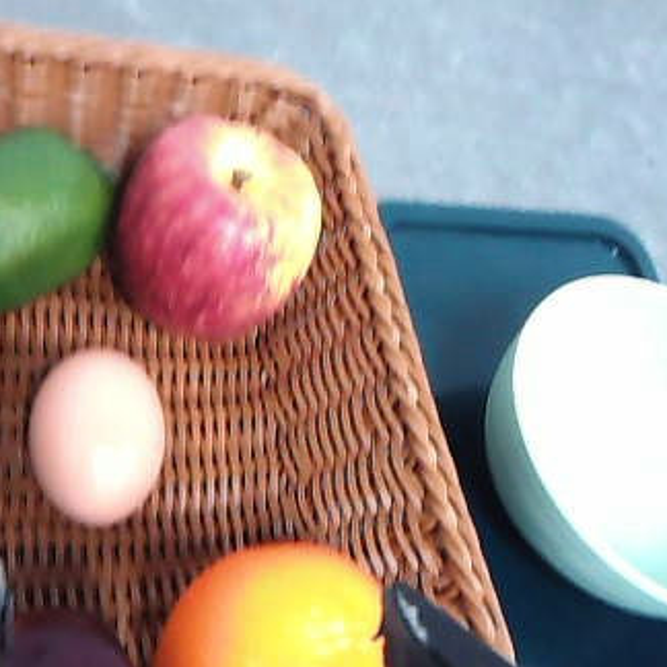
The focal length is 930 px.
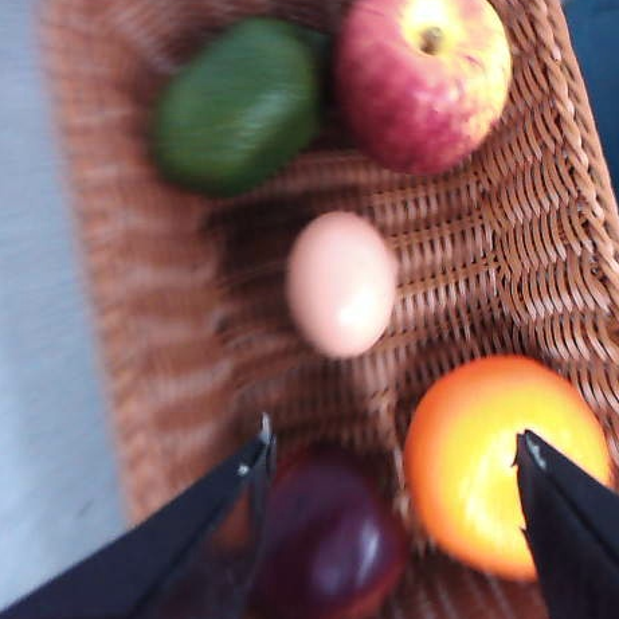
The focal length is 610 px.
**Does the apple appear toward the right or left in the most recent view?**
right

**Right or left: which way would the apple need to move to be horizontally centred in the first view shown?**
right

